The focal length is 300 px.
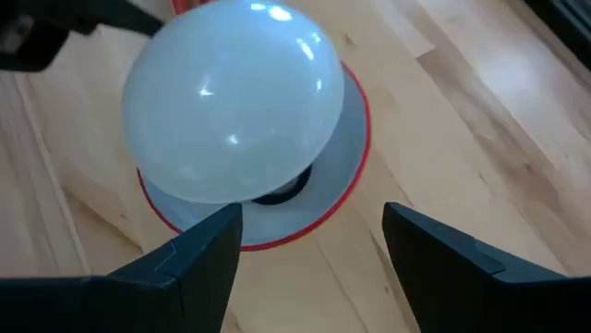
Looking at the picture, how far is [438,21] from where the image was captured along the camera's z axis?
1.080ft

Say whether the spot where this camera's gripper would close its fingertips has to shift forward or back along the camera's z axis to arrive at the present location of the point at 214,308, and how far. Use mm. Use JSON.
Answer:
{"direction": "back", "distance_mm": 31}

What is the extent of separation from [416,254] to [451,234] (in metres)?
0.012

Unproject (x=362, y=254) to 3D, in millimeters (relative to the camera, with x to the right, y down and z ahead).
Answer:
(61, 77, 265)

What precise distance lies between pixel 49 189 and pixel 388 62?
0.359 metres

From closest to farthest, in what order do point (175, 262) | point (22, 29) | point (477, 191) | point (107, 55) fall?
point (175, 262)
point (22, 29)
point (477, 191)
point (107, 55)

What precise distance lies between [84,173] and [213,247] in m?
0.278

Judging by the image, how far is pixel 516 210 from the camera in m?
0.274

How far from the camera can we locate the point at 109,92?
309 millimetres

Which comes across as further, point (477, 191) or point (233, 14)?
point (477, 191)

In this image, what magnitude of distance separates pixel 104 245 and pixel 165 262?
255 millimetres

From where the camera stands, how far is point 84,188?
0.283 meters

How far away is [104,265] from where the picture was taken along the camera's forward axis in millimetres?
264

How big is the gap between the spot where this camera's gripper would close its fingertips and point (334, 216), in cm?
16.9

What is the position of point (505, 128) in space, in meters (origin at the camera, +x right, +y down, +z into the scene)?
(0.211, -0.039, 0.295)

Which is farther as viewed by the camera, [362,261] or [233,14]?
[362,261]

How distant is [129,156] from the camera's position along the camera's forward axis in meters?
0.290

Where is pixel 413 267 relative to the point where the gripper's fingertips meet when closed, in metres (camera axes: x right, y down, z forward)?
(0.025, 0.011, -0.022)

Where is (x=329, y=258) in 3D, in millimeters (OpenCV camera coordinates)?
(31, 80, 264)

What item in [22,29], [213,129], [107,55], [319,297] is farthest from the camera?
[107,55]

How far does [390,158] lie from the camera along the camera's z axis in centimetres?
28.8

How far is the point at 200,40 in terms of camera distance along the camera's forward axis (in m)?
0.123

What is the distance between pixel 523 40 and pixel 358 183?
246mm

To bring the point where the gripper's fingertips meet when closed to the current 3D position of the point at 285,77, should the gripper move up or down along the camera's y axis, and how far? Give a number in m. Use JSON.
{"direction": "up", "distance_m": 0.054}

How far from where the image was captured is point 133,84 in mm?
126

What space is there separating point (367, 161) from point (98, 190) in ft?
0.845

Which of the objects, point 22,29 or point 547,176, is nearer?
point 22,29
